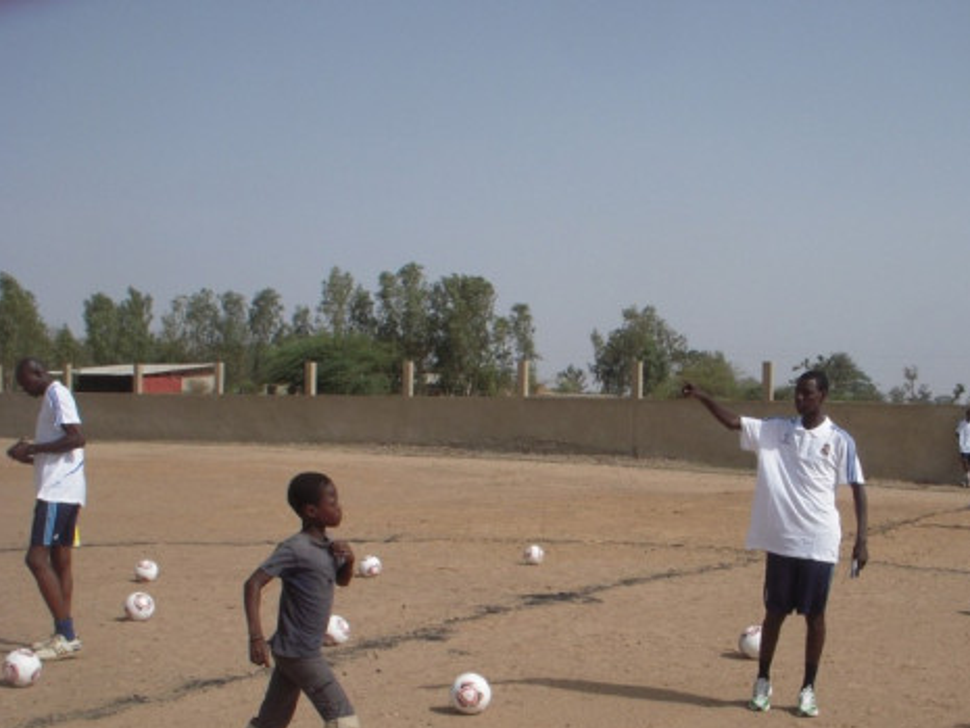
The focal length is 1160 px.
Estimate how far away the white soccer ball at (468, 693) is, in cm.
672.3
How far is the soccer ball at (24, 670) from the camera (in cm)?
721.5
